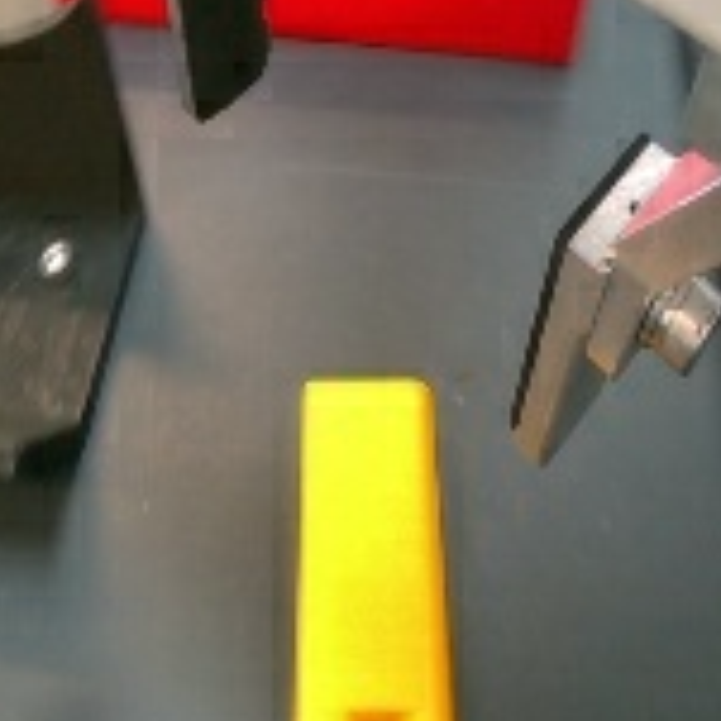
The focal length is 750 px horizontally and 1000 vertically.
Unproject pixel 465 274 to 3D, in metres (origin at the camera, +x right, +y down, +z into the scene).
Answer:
(0.037, -0.023, 0.265)

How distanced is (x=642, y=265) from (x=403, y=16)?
22.9 centimetres

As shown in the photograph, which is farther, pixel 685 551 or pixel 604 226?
pixel 685 551

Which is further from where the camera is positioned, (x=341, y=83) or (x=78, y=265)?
(x=341, y=83)

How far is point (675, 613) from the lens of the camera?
0.689 feet

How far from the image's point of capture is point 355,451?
21.5 cm

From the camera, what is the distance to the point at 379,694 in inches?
7.25

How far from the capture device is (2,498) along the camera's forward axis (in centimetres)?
22.4

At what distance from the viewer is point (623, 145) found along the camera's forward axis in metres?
0.296

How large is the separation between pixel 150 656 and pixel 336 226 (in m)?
0.132

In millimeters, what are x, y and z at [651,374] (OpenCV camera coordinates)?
(95, 4, 246)

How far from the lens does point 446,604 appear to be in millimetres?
201

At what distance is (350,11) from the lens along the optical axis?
0.315 m

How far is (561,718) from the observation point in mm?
196

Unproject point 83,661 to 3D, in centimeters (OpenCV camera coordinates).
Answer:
(-7.7, 6.2, 20.2)

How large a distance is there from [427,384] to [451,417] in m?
0.012

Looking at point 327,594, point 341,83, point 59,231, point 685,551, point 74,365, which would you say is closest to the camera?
point 327,594

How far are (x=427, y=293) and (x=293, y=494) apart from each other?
0.243ft

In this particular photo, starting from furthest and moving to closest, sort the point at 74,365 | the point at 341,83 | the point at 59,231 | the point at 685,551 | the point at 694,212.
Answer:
the point at 341,83
the point at 59,231
the point at 74,365
the point at 685,551
the point at 694,212

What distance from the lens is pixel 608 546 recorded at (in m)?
0.219

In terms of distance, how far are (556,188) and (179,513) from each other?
16.5 cm

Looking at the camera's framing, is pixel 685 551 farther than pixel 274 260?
No

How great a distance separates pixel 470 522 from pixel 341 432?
0.142 ft
